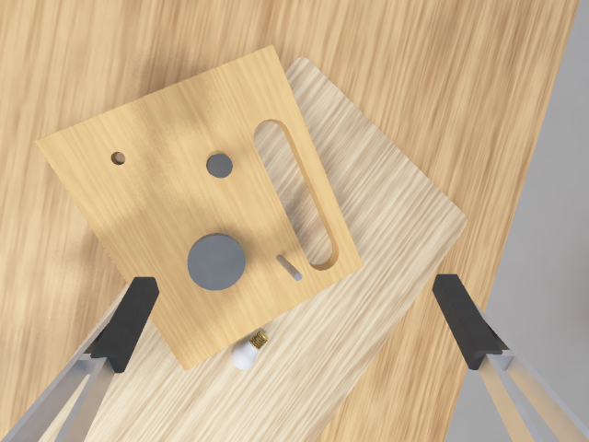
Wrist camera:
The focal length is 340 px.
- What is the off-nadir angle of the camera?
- 20 deg.
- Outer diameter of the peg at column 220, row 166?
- 17 mm.
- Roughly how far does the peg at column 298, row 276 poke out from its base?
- 50 mm.
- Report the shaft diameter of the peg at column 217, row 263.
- 43 mm.
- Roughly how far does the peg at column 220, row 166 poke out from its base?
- 20 mm.
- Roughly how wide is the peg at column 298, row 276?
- 6 mm.
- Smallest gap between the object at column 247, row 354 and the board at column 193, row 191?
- 5 mm.
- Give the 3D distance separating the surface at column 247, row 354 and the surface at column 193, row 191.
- 140 mm.
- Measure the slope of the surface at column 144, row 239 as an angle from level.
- 0 deg.
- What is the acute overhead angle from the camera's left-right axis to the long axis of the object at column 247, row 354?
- 45 deg.
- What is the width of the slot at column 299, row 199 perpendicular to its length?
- 30 mm.
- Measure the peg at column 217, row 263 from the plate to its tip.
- 9 mm.
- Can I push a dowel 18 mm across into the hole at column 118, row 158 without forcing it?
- No.
